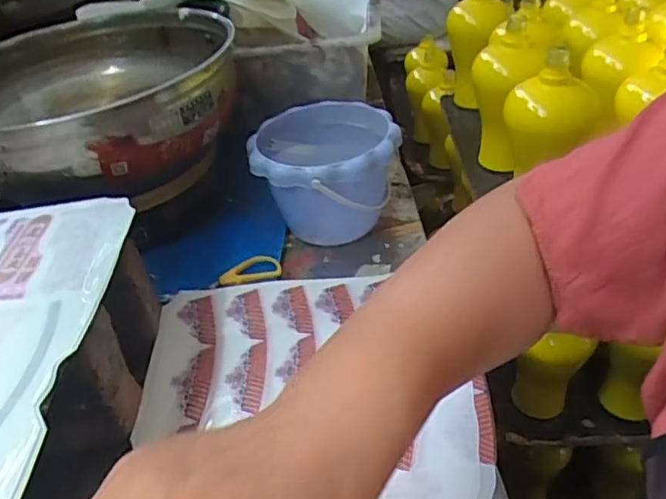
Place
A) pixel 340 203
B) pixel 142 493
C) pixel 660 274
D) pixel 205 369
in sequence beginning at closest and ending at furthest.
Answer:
pixel 142 493 → pixel 660 274 → pixel 205 369 → pixel 340 203

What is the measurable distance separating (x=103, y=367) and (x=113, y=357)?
0.060 ft

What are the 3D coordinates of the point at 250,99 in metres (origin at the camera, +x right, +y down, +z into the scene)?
(-0.117, -0.213, 0.835)

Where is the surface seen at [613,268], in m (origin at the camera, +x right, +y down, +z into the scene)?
(0.139, 0.009, 0.292)

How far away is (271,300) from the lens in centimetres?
57.8

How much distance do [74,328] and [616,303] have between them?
329 millimetres

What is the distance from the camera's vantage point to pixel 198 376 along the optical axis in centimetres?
51.9

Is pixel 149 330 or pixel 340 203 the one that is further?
pixel 340 203

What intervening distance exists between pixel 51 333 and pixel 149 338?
0.465 feet

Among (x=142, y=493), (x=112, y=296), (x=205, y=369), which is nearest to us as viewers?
(x=142, y=493)

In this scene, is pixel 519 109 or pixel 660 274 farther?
pixel 519 109

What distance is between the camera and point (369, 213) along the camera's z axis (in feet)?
2.010

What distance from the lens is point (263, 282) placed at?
1.956ft

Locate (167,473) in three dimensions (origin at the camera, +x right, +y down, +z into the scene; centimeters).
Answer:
(-5.2, 7.1, 18.5)

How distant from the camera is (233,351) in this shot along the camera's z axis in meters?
0.541

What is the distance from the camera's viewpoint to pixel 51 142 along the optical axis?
0.515 meters

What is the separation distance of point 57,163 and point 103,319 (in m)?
0.175

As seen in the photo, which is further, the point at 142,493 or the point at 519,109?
the point at 519,109

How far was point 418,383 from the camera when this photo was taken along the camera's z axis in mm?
250

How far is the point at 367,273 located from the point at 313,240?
8.2 cm

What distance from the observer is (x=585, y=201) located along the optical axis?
29.3cm

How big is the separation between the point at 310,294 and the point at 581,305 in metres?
0.311

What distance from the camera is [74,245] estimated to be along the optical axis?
1.517 ft
